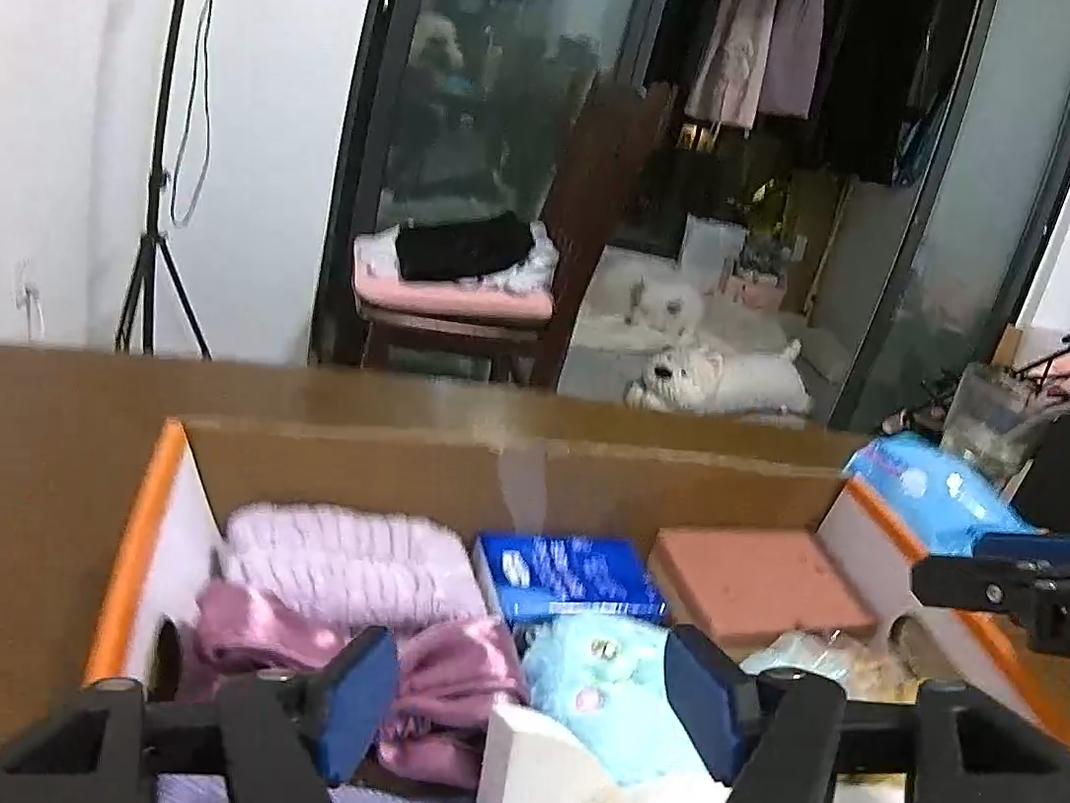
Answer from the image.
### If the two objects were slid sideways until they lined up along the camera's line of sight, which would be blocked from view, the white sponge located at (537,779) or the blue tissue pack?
the blue tissue pack

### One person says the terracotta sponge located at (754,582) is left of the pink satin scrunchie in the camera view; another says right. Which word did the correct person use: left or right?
right

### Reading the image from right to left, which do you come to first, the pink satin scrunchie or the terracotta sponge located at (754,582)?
the terracotta sponge

